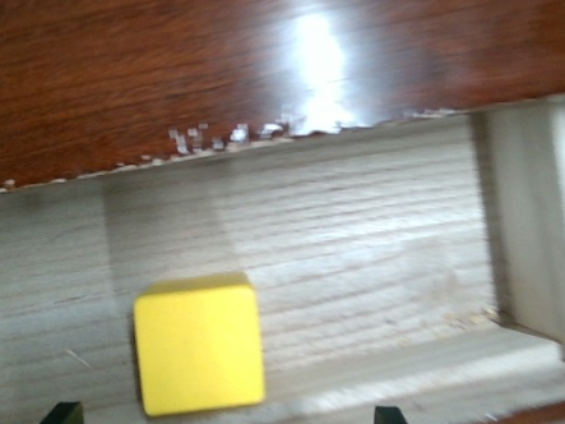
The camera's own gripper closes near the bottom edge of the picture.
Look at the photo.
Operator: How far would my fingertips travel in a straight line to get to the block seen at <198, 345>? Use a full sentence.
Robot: Distance from the claw tips to the block seen at <198, 345> is estimated at 41 mm.
